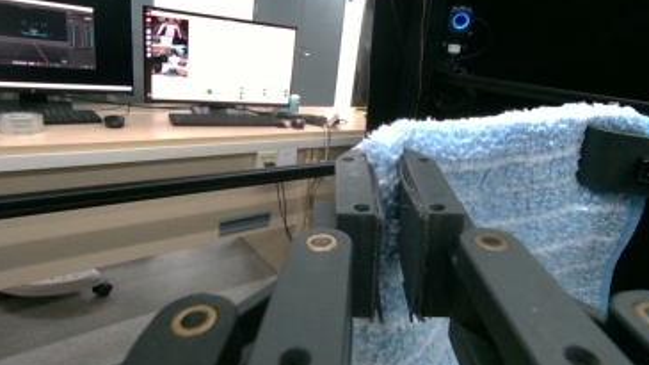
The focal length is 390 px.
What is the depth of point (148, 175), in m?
1.19
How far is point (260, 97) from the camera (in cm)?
172.6
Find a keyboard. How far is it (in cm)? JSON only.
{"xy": [182, 120], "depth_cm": 142.0}
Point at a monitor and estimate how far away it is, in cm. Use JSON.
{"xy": [219, 57], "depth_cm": 158.1}
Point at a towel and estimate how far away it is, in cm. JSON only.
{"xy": [505, 155], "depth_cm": 14.9}
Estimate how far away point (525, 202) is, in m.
0.16
